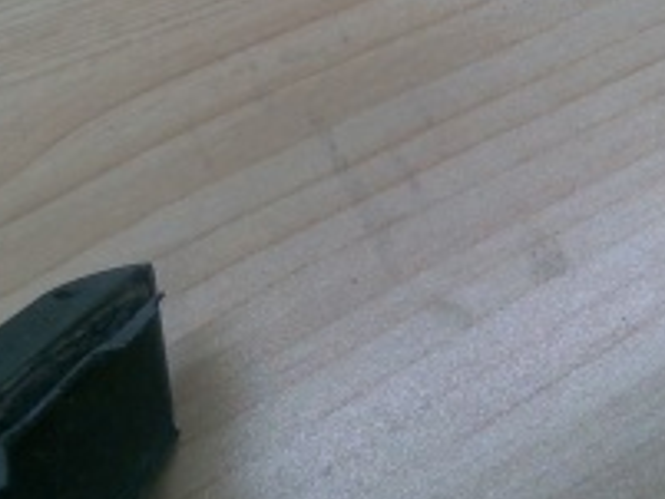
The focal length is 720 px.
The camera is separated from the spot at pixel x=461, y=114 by 118 mm.
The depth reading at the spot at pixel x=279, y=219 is 115 mm.
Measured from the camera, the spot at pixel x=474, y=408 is 97 mm away.
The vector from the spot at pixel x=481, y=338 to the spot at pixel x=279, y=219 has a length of 37 mm.
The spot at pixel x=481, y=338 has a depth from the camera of 101 mm.
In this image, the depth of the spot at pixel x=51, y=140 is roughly 127 mm.
